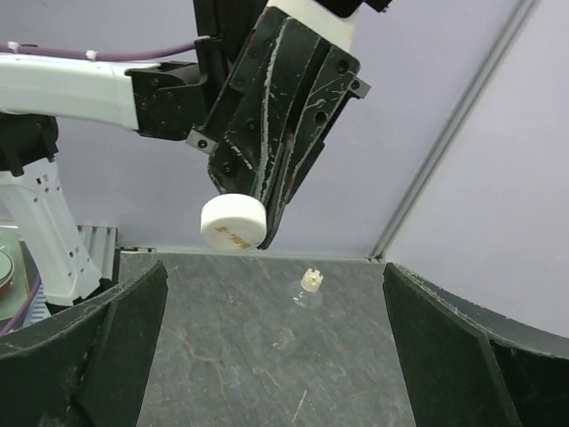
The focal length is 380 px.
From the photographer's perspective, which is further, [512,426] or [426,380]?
[426,380]

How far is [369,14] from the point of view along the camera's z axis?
2.399ft

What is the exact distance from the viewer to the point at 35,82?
35.7cm

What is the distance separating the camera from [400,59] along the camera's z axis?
804mm

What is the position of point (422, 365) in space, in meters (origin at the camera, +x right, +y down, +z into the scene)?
(0.040, 0.044, 0.110)

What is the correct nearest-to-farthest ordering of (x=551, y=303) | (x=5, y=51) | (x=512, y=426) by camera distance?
(x=512, y=426) → (x=5, y=51) → (x=551, y=303)

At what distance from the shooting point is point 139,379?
119 millimetres

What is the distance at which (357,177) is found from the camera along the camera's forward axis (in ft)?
3.178

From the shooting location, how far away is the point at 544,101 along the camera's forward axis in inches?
29.44

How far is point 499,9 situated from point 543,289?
570 millimetres

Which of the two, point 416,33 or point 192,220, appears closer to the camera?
point 416,33

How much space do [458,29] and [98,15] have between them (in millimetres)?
688

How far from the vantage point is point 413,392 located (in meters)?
0.118

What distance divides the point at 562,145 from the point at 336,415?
0.642 meters

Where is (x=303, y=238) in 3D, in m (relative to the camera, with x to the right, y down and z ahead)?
(0.050, 0.069, 1.048)

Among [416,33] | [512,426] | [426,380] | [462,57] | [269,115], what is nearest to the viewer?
[512,426]

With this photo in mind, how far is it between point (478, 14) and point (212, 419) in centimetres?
91.5

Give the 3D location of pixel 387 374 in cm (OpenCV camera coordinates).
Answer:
(20.9, 32.8, 77.0)

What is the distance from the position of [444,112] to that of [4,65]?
85.9cm

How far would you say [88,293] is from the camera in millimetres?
524

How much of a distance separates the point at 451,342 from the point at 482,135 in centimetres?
89.8

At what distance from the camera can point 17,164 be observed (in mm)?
416

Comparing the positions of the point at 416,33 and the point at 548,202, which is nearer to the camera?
the point at 548,202
